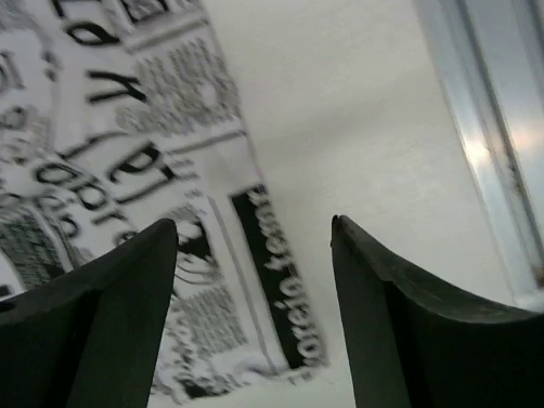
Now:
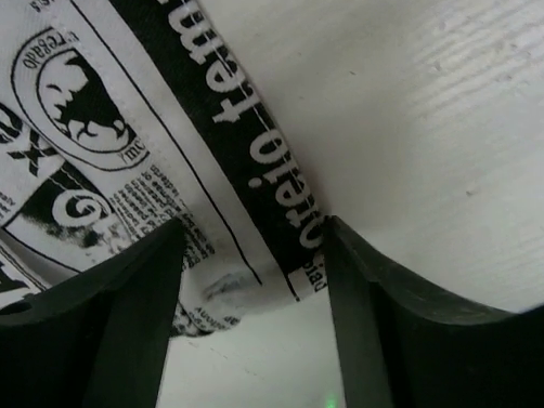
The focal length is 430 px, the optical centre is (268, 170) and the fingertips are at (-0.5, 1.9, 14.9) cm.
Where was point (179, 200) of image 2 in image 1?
[232, 307]
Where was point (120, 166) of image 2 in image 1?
[201, 281]
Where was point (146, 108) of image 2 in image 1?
[228, 254]
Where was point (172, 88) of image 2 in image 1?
[246, 247]
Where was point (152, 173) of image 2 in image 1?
[219, 288]
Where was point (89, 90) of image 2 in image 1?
[199, 239]
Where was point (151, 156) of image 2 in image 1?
[223, 279]
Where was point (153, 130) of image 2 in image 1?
[228, 265]
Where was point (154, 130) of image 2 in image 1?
[229, 265]
